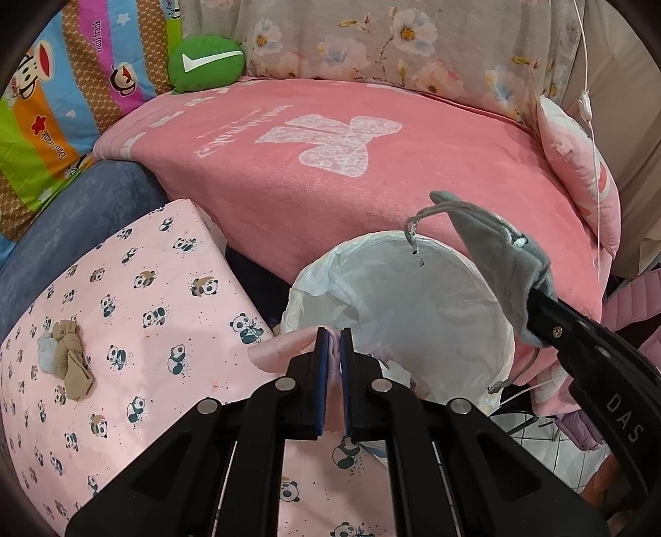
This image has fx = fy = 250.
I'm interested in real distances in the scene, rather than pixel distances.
Measured point to point, the point at (214, 367) and the point at (289, 451) are 4in apart.
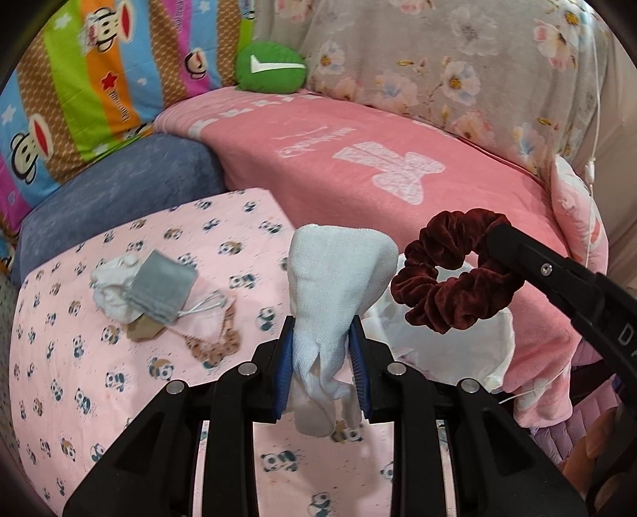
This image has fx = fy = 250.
Measured point to point, the point at (507, 338) and the point at (260, 254) are 16in apart.
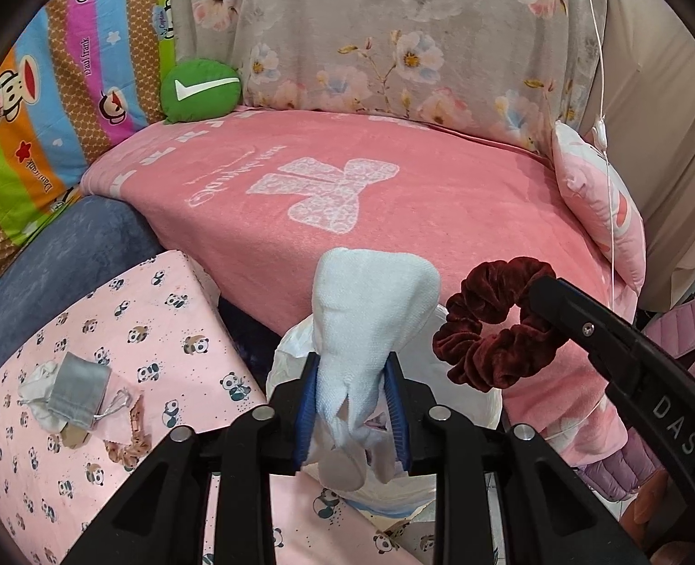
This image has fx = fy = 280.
Measured point to point, the point at (407, 490) and the point at (290, 449) are 8in apart.
